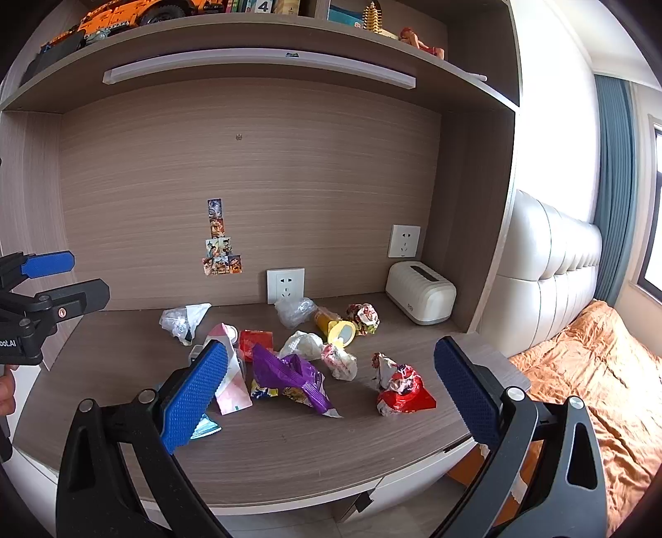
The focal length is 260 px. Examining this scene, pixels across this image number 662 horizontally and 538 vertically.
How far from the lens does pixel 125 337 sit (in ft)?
1.264

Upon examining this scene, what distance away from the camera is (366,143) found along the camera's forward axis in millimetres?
496

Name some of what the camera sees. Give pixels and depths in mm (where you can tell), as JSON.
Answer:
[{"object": "wooden desk", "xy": [290, 447], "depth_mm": 264}, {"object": "red wrapper", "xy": [399, 391], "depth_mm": 300}, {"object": "cream box-shaped appliance", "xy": [420, 296], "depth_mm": 518}, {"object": "yellow tube", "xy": [337, 327], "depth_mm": 438}, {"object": "purple snack bag", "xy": [290, 375], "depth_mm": 291}, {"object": "orange cover", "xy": [588, 373]}]

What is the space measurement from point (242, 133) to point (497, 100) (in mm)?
481

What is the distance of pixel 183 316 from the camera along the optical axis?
421mm

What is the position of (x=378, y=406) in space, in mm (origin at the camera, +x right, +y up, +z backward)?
(69, -194, -325)

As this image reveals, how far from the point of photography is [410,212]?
23.62 inches

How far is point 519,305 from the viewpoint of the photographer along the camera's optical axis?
627mm

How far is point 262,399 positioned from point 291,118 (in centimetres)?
49.7

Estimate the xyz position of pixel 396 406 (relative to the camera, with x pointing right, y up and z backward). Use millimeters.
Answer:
(88, -180, -298)

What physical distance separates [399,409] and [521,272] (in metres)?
0.604

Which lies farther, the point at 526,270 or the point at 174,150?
the point at 526,270

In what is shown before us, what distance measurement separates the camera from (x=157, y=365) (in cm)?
34.7

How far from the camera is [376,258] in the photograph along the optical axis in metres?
0.625

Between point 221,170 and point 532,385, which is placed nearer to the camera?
point 221,170

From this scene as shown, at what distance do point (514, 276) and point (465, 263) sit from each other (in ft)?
0.870

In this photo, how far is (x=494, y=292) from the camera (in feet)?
2.103

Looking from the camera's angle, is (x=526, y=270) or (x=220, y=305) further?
(x=526, y=270)
